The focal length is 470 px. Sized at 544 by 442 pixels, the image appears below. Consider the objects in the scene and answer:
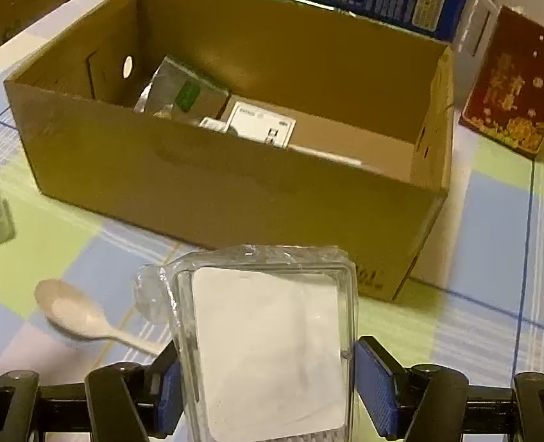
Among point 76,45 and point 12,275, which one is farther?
point 76,45

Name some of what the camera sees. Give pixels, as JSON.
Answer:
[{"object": "clear plastic case", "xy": [267, 353]}]

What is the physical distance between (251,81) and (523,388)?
48.0 cm

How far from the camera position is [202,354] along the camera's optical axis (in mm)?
128

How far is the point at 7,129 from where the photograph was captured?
48.1 centimetres

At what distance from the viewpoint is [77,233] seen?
39.7cm

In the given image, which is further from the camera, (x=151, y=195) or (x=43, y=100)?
(x=151, y=195)

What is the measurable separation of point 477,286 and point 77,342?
33.8 cm

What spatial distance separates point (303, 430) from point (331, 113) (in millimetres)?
430

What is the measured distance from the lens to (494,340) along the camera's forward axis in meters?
0.363

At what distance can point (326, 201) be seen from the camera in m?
0.315

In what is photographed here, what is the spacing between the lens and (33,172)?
15.77 inches

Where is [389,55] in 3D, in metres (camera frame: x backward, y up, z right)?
(-0.442, 0.163, 0.115)

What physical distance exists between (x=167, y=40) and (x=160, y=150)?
23.7 cm

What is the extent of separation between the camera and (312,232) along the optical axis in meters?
0.343

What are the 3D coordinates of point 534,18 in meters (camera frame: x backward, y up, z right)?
(-0.414, 0.212, 0.272)

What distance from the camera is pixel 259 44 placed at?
0.479 meters

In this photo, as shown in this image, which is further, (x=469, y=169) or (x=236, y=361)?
(x=469, y=169)
